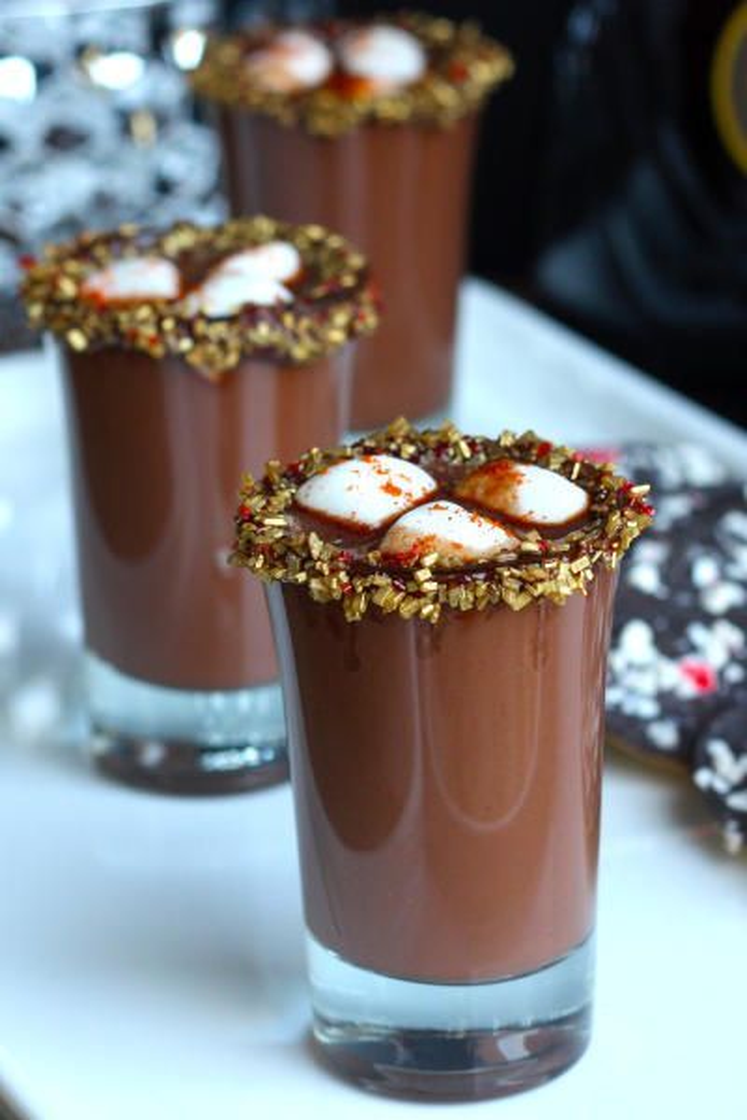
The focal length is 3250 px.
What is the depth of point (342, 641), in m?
0.39
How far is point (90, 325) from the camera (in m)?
0.45
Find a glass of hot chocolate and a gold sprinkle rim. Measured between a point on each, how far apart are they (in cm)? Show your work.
Glass of hot chocolate: at (447, 742), depth ≈ 38.8 cm
Gold sprinkle rim: at (419, 579), depth ≈ 37.8 cm
Difference across the image ≈ 2.0 cm
Depth difference = 38.8 − 37.8 = 1.0 cm
Total distance = √(difference across the image² + depth difference²) = √(2.0² + 1.0²) = 2.2 cm
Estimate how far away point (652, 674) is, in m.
0.48
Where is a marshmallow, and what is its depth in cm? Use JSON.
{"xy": [366, 491], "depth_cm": 39.8}
